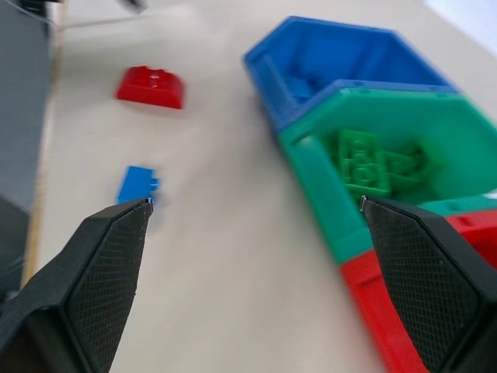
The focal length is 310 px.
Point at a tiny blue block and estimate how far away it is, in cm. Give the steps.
Location: (138, 184)
Edge pixels: (122, 183), (155, 190)
Size in pixels = sqrt((155 - 122)**2 + (190 - 183)**2) = 34 px
Actual size ~ 2.3 cm
Distance = focal length * actual size / size in pixels = 310 * 2.3 / 34 = 21.0 cm
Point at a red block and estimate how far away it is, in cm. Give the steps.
Location: (144, 85)
Edge pixels: (122, 81), (183, 90)
Size in pixels = sqrt((183 - 122)**2 + (90 - 81)**2) = 62 px
Actual size ~ 5.5 cm
Distance = focal length * actual size / size in pixels = 310 * 5.5 / 62 = 27.5 cm
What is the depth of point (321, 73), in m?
0.348
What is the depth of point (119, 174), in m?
0.232
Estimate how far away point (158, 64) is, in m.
0.334
